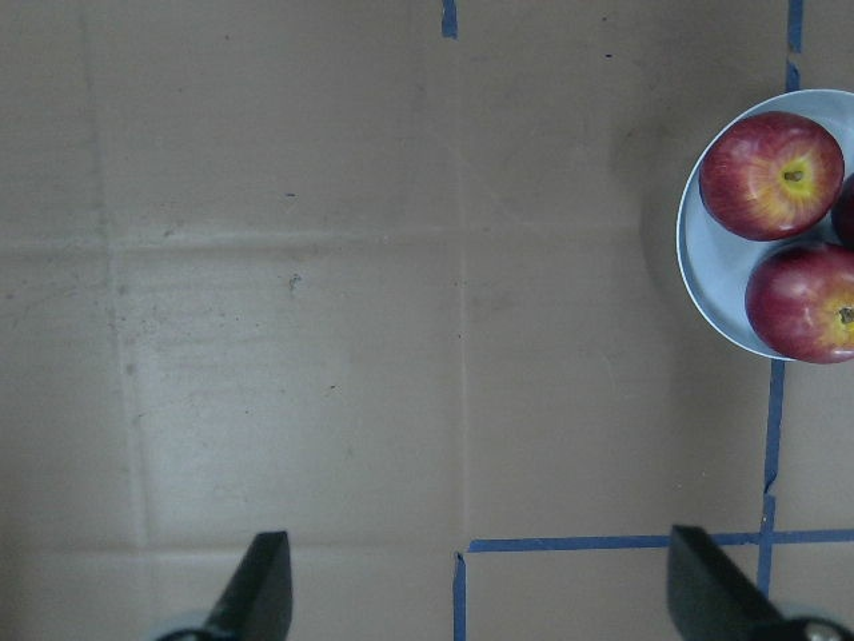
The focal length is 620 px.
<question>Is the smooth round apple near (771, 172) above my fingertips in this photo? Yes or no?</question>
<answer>Yes</answer>
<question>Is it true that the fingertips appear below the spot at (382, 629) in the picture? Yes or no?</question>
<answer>No</answer>
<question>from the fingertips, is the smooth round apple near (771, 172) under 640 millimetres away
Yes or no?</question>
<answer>Yes</answer>
